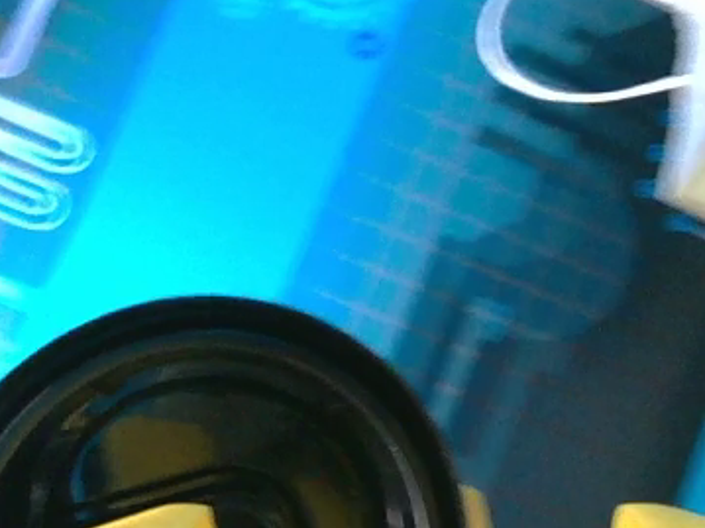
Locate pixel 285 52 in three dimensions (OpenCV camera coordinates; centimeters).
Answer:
(-6.0, -19.3, 70.2)

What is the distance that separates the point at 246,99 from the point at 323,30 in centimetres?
9.4

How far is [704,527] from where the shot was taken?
0.263 ft

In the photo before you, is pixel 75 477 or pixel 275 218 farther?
pixel 275 218

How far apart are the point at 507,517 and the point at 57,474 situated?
0.620 m

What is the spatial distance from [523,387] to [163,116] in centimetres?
40.5

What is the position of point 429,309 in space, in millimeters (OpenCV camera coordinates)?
(70, 41, 695)

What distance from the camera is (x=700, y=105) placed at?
278 mm

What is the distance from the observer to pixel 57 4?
695mm

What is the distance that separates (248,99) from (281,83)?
0.109ft

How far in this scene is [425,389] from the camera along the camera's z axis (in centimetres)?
69.1

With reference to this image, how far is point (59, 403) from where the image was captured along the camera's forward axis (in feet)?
0.408

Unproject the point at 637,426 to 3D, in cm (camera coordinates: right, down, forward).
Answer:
(26.3, 15.0, 69.4)

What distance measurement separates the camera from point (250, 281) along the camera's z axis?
69.1 centimetres

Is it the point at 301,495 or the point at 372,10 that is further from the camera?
the point at 372,10

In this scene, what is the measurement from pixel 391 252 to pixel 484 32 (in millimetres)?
223

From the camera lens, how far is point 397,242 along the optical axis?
27.44 inches

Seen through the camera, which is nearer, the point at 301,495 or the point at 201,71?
the point at 301,495

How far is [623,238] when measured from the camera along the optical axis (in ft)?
2.303

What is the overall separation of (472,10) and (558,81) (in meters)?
0.104

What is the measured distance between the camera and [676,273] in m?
0.702
